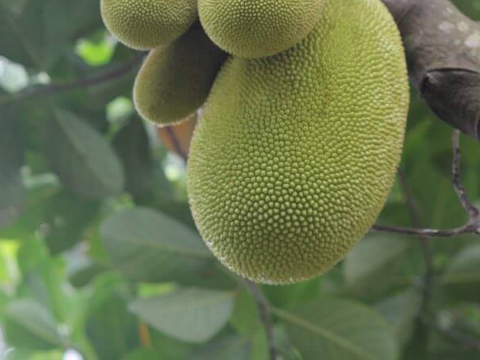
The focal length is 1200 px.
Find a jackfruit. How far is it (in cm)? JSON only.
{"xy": [303, 146], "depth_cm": 110.4}
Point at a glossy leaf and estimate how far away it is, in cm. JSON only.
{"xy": [152, 246], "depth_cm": 161.7}
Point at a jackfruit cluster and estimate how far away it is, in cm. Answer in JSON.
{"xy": [266, 83], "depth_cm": 115.6}
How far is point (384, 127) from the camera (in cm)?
114.9
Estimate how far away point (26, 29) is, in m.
1.798
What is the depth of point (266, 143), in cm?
111.3
